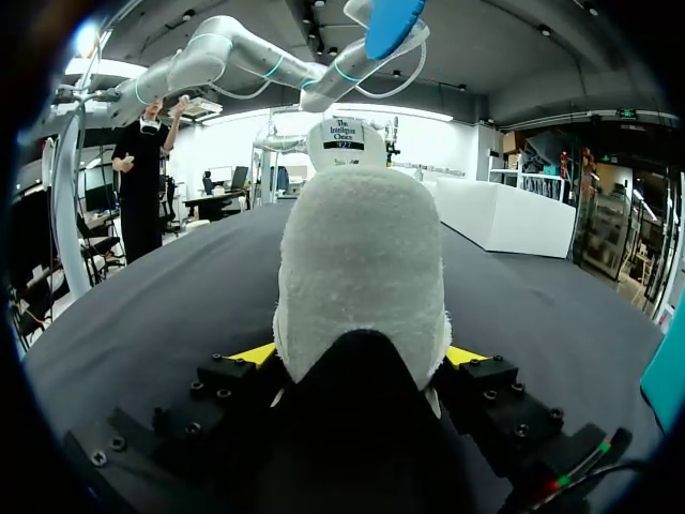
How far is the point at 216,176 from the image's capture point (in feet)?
14.132

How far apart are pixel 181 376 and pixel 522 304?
33.5 cm

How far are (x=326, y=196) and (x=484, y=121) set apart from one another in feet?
18.066

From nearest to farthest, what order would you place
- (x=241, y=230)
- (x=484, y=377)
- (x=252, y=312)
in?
(x=484, y=377), (x=252, y=312), (x=241, y=230)

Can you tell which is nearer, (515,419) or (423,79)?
(515,419)

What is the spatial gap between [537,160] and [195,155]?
714.7 centimetres

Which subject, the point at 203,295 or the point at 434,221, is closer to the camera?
the point at 434,221

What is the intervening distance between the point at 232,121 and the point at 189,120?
117.2 cm

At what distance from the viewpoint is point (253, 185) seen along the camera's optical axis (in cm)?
197.1

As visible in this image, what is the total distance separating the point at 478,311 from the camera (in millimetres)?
205

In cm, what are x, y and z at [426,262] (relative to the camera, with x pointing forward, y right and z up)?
(7.3, 2.3, 0.0)

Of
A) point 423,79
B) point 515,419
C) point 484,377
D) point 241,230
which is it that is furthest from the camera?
point 423,79

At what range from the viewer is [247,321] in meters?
0.169

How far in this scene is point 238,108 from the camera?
364.0 centimetres

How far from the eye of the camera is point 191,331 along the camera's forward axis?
144mm

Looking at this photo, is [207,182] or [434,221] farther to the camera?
[207,182]

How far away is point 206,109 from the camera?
326.8cm

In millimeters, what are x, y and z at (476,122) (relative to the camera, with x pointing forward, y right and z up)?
(3746, 2610, 3108)

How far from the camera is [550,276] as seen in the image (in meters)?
0.298

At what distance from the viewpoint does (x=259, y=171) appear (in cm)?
190.0

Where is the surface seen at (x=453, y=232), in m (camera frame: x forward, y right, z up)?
(0.544, 0.246, 0.079)

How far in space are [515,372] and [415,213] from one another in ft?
0.232

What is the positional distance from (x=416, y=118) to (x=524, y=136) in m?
2.349
